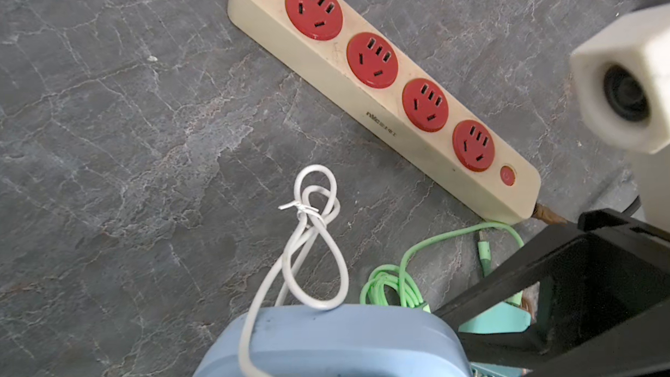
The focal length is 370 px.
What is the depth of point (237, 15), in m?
0.23
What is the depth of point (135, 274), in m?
0.19
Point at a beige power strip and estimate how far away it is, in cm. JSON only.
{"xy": [284, 7], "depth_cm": 22.1}
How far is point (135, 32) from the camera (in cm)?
21.0
